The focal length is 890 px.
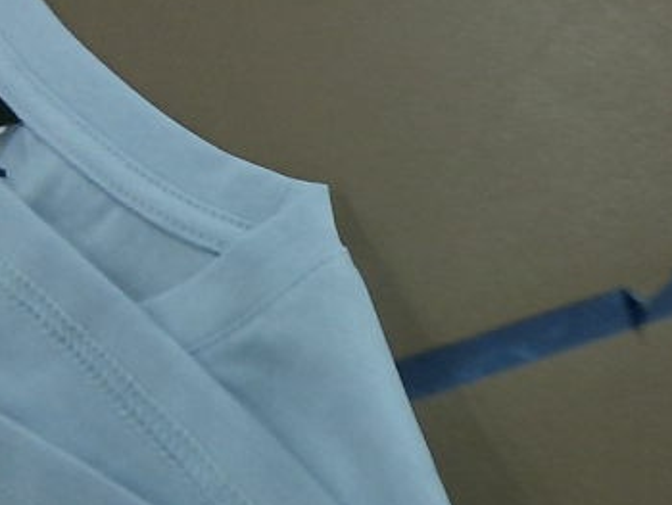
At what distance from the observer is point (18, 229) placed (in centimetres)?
22.7

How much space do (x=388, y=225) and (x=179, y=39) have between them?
82 mm

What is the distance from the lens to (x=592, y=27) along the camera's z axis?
22.1 cm

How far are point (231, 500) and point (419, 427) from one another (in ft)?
0.136

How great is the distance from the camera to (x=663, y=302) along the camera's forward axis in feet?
0.620

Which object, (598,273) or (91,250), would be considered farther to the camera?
(91,250)

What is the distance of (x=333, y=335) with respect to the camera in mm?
196

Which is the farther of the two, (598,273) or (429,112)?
(429,112)

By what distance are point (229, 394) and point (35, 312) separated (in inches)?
2.06

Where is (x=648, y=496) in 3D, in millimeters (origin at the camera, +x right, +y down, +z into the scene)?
(63, 50, 174)

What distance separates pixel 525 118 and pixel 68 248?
0.378 ft

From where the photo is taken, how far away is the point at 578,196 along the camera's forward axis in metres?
0.204

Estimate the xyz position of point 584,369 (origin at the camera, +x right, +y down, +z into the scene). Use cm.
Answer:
(5.4, 2.5, 18.7)

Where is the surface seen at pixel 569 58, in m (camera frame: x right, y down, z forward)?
(0.059, -0.049, 0.219)

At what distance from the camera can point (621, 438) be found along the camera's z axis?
0.179m

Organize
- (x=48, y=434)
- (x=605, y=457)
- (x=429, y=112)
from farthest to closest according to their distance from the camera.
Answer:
(x=429, y=112), (x=48, y=434), (x=605, y=457)

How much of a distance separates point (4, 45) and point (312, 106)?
89mm

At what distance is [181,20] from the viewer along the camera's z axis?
0.249m

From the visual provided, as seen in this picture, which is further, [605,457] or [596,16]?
[596,16]

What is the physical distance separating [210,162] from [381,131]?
0.140 feet

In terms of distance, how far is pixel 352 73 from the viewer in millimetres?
231

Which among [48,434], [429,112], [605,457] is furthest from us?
[429,112]

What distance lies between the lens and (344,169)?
22.0 cm
